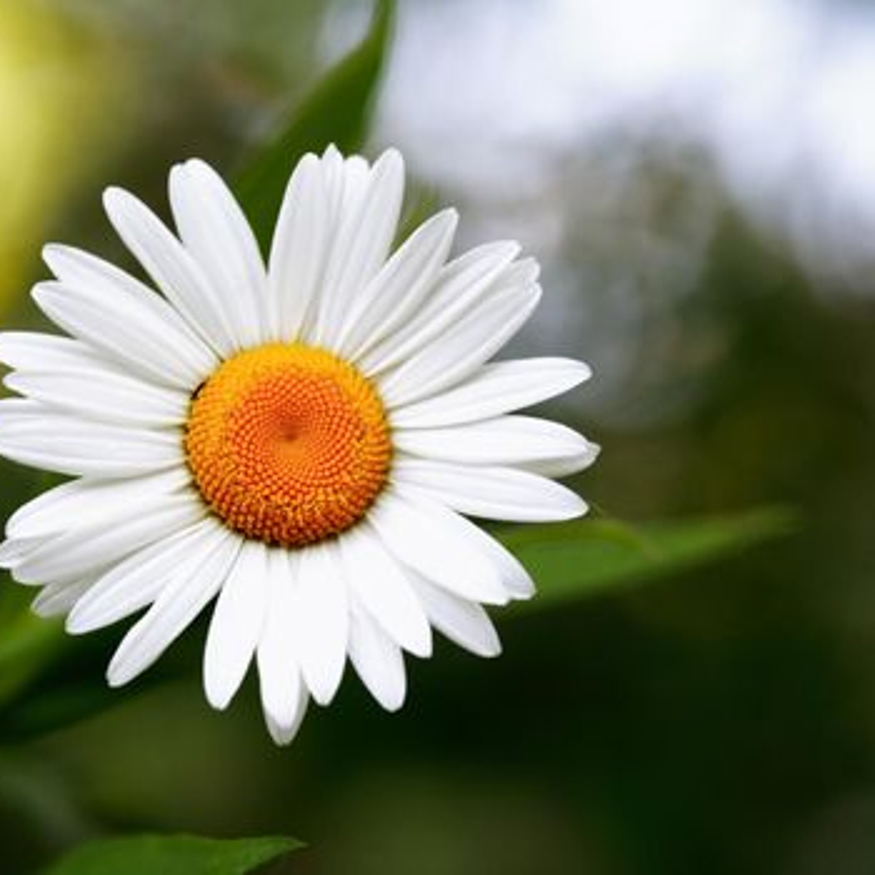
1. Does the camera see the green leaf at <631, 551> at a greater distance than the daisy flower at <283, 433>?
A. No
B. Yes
B
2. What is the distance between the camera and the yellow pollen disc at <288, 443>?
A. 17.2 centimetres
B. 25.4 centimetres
A
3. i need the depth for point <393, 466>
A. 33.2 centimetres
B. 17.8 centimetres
B
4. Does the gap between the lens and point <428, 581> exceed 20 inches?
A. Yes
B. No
B
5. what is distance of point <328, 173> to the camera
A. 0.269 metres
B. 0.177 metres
B
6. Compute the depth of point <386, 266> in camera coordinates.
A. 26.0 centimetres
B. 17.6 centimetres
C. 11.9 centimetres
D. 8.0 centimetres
B
